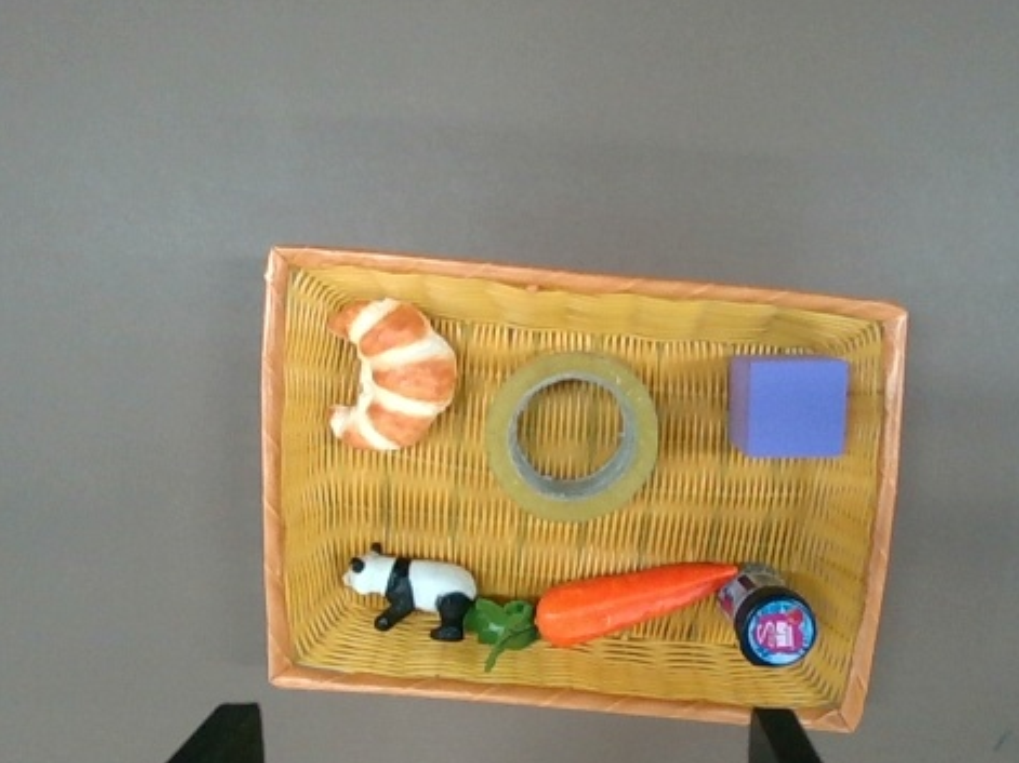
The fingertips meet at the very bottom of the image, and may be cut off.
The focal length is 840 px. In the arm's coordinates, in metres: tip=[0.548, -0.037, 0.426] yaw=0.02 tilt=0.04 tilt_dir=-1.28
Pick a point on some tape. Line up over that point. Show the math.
Tape: pixel (583, 498)
Spot straight below the gripper: (538, 454)
Error right in the image ≈ 0.030 m
Error up in the image ≈ -0.023 m
Image right, in the arm's axes = (cos(yaw), sin(yaw)) = (cos(0.02), sin(0.02)) = (1.000, 0.020)
Image up, in the arm's axes = (-sin(yaw), cos(yaw)) = (-0.020, 1.000)
Move = error right × image right + error up × image up = 0.030 × (1.000, 0.020) + (-0.023) × (-0.020, 1.000) = (0.030, -0.022) m
Target = tip + move = (0.548, -0.037) + (0.030, -0.022) = (0.578, -0.059) m
Distance to move = √(0.030² + (-0.022)²) = 0.037 m
Lined up to begin with (within 0.02 m)? 0.037 ≥ 0.02, so no
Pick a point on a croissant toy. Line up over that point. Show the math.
Croissant toy: pixel (405, 357)
Spot straight below the gripper: (538, 454)
Error right in the image ≈ -0.083 m
Error up in the image ≈ 0.071 m
Image right, in the arm's axes = (cos(yaw), sin(yaw)) = (cos(0.02), sin(0.02)) = (1.000, 0.020)
Image up, in the arm's axes = (-sin(yaw), cos(yaw)) = (-0.020, 1.000)
Move = error right × image right + error up × image up = -0.083 × (1.000, 0.020) + 0.071 × (-0.020, 1.000) = (-0.084, 0.069) m
Target = tip + move = (0.548, -0.037) + (-0.084, 0.069) = (0.464, 0.032) m
Distance to move = √((-0.084)² + 0.069²) = 0.109 m
Lined up to begin with (within 0.02 m)? 0.109 ≥ 0.02, so no
